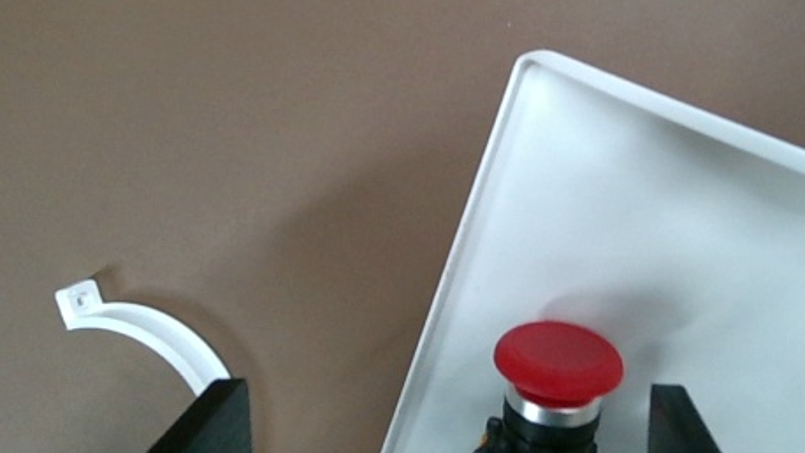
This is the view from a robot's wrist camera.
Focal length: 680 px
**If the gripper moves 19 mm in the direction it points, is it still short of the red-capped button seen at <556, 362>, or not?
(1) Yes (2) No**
(1) Yes

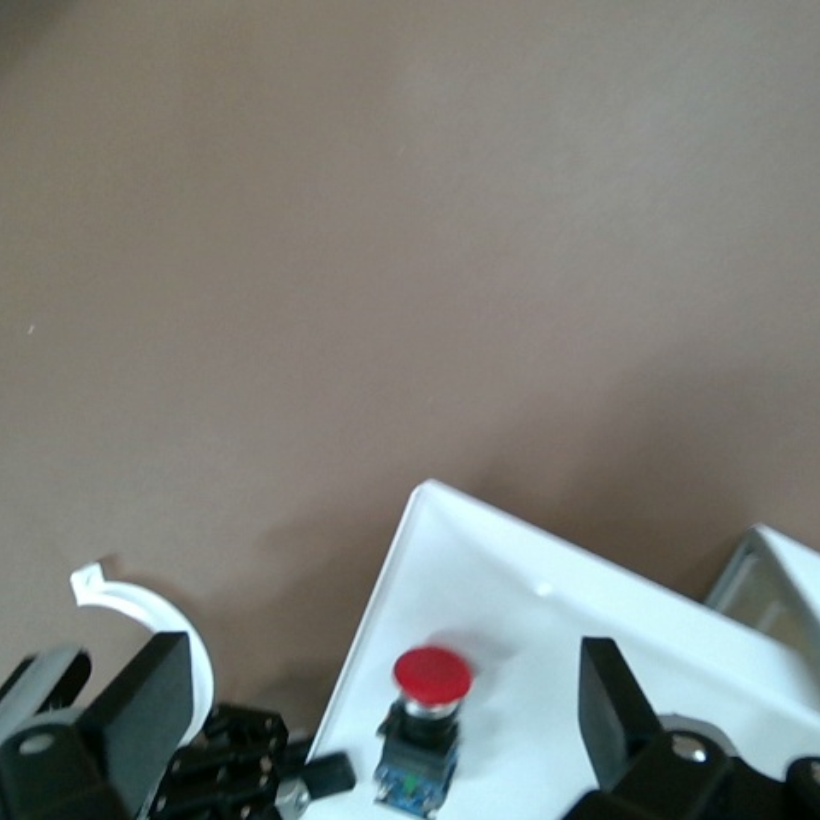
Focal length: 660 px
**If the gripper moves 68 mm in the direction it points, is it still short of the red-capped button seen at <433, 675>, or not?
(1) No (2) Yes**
(2) Yes

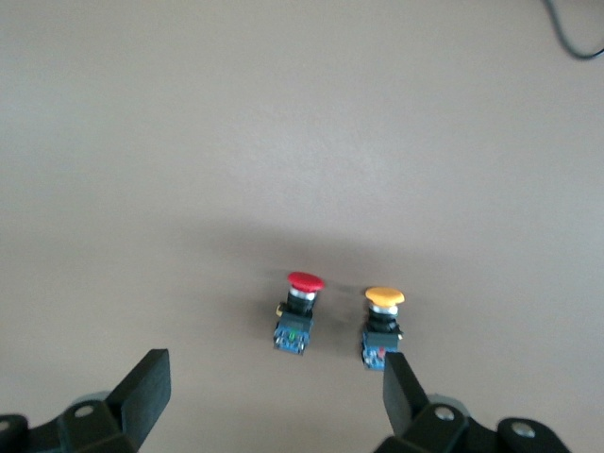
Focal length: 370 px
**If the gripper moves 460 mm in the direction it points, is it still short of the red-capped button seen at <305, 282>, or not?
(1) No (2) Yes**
(1) No

